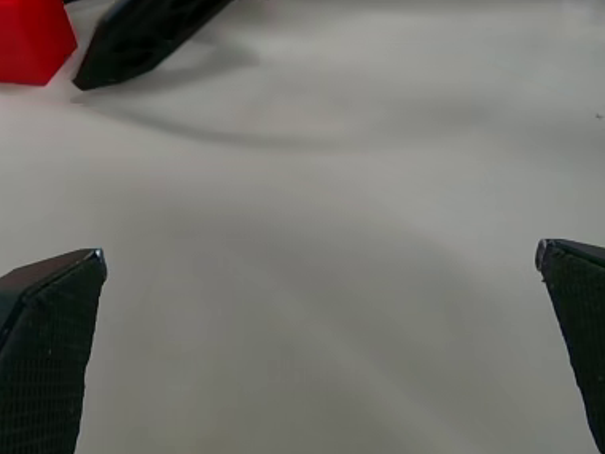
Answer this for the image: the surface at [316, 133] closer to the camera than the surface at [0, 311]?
No

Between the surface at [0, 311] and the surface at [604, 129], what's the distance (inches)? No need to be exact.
8 inches

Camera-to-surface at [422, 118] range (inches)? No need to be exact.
9 inches

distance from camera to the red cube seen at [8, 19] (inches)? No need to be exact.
9 inches

